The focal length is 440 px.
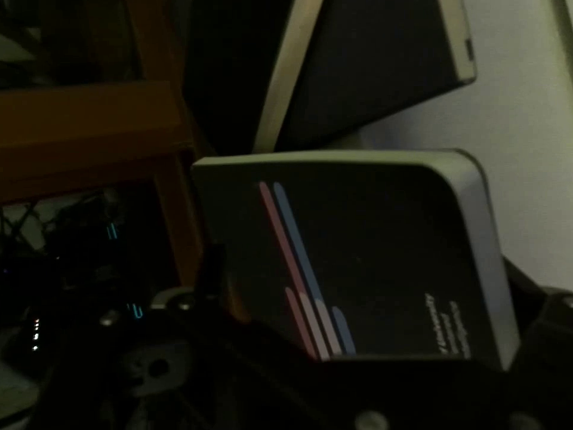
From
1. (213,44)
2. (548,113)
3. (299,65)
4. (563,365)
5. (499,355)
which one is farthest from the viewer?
(548,113)

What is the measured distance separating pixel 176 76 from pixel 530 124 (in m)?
0.24

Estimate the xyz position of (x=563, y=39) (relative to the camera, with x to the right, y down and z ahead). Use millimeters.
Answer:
(178, -113, 294)

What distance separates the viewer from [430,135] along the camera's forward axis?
0.34m

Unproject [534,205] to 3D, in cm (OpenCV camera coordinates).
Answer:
(17.1, -0.7, 31.3)

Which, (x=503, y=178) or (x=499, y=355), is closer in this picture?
(x=499, y=355)

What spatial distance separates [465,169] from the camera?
11.4cm

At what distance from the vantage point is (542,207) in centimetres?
31.1

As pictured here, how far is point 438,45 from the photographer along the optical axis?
0.478ft

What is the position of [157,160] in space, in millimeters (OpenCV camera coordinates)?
(-104, -43, 348)

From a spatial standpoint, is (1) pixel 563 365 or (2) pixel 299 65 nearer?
(1) pixel 563 365

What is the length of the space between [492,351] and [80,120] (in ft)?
0.74

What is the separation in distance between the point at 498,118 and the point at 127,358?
0.982 feet

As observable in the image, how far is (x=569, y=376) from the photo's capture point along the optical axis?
0.281ft

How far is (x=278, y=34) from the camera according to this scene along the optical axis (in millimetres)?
190

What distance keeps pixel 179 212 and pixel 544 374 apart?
0.30 meters

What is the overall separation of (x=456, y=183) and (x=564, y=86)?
0.24 metres

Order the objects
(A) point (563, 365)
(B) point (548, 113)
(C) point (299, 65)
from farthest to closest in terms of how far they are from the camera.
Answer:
(B) point (548, 113)
(C) point (299, 65)
(A) point (563, 365)

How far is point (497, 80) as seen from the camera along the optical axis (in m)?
0.31

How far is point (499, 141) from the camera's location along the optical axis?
315 mm

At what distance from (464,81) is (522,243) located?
0.22 metres

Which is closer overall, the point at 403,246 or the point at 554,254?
the point at 403,246

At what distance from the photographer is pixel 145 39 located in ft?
0.98
